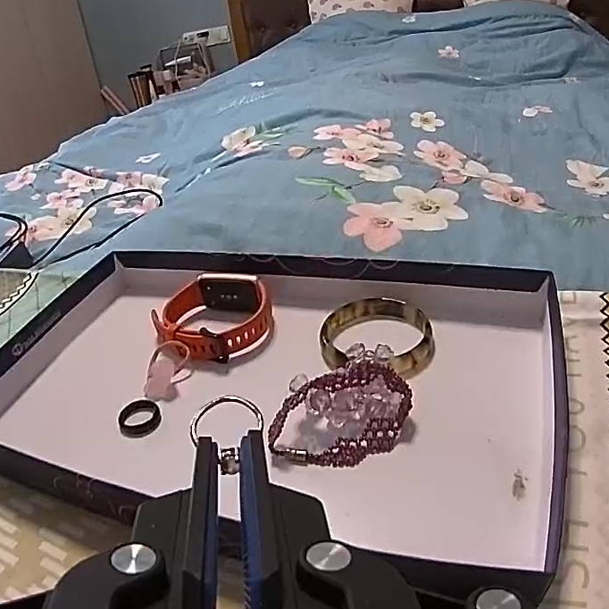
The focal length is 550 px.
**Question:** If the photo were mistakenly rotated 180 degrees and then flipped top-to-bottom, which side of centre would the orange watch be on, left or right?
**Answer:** right

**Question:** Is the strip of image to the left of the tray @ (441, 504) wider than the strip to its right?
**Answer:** yes

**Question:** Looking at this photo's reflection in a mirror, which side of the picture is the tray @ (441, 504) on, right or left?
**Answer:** left

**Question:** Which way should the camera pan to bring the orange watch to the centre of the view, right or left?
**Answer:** left

